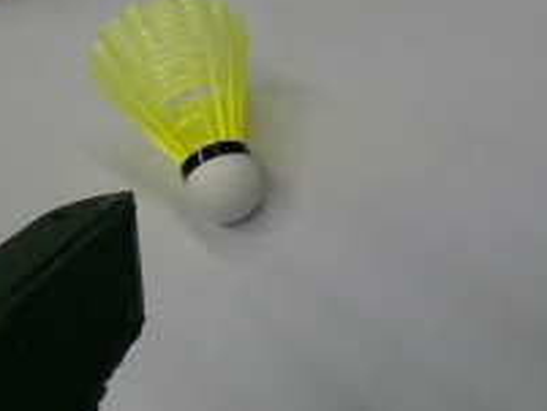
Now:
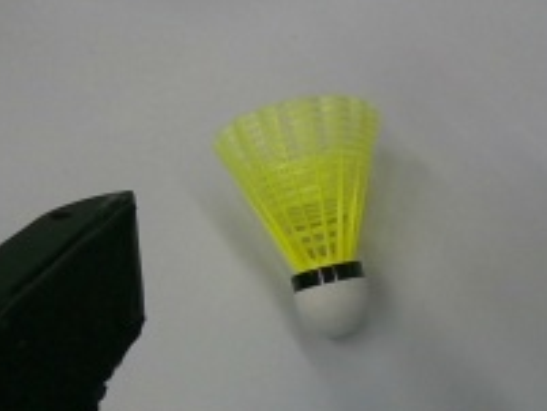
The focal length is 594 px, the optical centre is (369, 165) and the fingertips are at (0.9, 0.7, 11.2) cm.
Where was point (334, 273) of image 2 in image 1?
[217, 150]
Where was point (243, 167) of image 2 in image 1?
[116, 74]
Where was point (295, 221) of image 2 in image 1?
[173, 113]
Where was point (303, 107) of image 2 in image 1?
[164, 6]
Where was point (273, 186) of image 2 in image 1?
[147, 83]
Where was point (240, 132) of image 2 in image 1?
[108, 39]
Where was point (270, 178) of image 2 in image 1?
[143, 76]
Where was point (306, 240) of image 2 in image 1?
[186, 128]
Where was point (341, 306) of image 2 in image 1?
[230, 180]
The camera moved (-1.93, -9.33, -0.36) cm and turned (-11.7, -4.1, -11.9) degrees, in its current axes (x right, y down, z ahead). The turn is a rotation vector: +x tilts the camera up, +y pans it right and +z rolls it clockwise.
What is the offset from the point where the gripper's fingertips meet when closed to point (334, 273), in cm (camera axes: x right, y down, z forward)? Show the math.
Match in image 1: (217, 150)
Lens distortion: small
Corrected for the turn = (217, 150) rotated by (11.7, 4.1, 11.9) degrees = (277, 1)
Disparity in y = 1 - 273 = -272 px
Pixels from centre = 1 - 165 = -164 px
Depth = (focal length · move down - pixels from centre · move ahead) / disparity = (594 · (-9.33) - (-164) · (-0.36)) / (-272) = (-5542.02 - 59.04) / (-272) = -5601.06 / (-272) = 20.6 cm
Right of the camera = (x - centre x) · depth / focal length = (334 - 369) · 20.6 / 594 = -1.2 cm
Down from the camera = (y - centre y) · depth / focal length = (273 - 165) · 20.6 / 594 = 3.7 cm
Offset = (right, down, depth) - fingertips = (-1.2, 3.7, 20.6) - (0.9, 0.7, 11.2) = (-2.1, 3.0, 9.4) cm
If I closed now, would that point be between the fingertips? no
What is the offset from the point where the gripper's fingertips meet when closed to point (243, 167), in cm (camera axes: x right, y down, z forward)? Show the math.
Match in image 1: (116, 74)
Lens distortion: small
Corrected for the turn = (116, 74) rotated by (11.7, 4.1, 11.9) degrees = (188, -100)
Disparity in y = -100 - 167 = -267 px
Pixels from centre = -100 - 165 = -265 px
Depth = (focal length · move down - pixels from centre · move ahead) / disparity = (594 · (-9.33) - (-265) · (-0.36)) / (-267) = (-5542.02 - 95.4) / (-267) = -5637.42 / (-267) = 21.1 cm
Right of the camera = (x - centre x) · depth / focal length = (243 - 369) · 21.1 / 594 = -4.5 cm
Down from the camera = (y - centre y) · depth / focal length = (167 - 165) · 21.1 / 594 = 0.1 cm
Offset = (right, down, depth) - fingertips = (-4.5, 0.1, 21.1) - (0.9, 0.7, 11.2) = (-5.4, -0.6, 9.9) cm
If I closed now, would that point be between the fingertips? no
